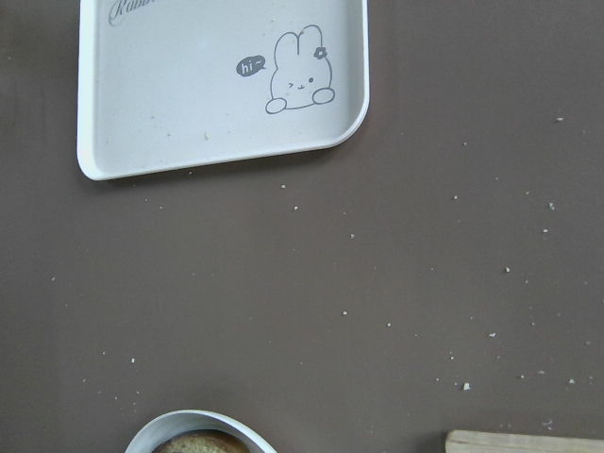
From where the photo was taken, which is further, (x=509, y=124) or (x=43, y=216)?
(x=43, y=216)

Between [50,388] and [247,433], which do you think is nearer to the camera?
[247,433]

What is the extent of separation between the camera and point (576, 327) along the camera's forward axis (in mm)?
245

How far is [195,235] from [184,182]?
0.162 feet

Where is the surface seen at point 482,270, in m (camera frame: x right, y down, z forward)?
(0.111, 0.028, 0.270)

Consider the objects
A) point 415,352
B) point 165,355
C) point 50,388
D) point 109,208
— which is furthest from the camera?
point 50,388

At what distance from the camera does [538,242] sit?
257 mm

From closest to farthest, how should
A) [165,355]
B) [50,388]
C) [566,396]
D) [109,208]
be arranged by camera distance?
[566,396], [165,355], [109,208], [50,388]

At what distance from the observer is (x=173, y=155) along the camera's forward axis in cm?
39.2

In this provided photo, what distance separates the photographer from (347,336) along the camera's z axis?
309 millimetres

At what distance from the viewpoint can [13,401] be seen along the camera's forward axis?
1.608 ft

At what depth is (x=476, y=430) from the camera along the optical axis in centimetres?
26.6

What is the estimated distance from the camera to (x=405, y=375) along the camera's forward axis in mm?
288

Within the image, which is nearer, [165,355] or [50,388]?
[165,355]

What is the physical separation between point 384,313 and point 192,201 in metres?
0.19

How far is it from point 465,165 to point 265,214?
153mm

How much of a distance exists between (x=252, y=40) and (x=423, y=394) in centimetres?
29.9

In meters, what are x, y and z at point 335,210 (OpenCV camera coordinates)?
(0.024, -0.010, 0.319)

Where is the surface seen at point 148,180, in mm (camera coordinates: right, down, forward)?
(-145, -42, 409)

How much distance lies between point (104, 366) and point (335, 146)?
30.9 cm

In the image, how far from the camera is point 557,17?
25.9 cm

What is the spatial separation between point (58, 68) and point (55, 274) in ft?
0.75

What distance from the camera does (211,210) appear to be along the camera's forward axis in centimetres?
37.2
